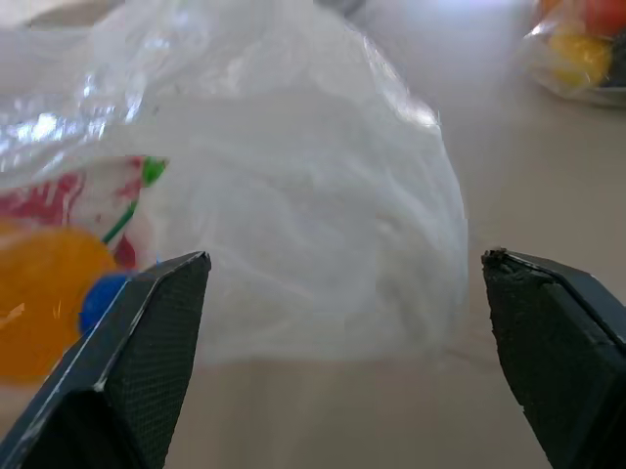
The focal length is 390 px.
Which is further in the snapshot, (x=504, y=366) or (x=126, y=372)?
(x=504, y=366)

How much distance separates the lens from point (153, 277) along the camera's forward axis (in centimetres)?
7.5

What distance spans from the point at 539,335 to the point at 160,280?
0.074 metres

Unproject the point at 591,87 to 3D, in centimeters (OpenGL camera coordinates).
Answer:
(16.8, 8.7, -22.3)

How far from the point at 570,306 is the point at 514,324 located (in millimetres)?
17

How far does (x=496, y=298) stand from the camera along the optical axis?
9.3 centimetres

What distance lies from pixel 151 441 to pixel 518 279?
80 mm

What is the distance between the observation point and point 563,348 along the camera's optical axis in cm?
6.7

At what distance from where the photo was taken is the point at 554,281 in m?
0.074

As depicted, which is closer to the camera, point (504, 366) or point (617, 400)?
point (617, 400)

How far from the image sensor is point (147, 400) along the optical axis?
0.064 metres

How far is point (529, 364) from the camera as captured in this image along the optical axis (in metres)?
0.077

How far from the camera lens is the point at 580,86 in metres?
0.226

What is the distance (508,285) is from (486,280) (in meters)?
0.012

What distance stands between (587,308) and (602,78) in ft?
0.746

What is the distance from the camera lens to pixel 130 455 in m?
0.061

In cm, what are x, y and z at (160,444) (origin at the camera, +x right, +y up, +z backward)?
(-2.6, -3.8, -6.9)

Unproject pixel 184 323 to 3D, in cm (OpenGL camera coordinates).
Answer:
(-2.7, -2.0, -8.4)

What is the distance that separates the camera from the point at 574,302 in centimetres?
6.9

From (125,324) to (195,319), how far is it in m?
0.029
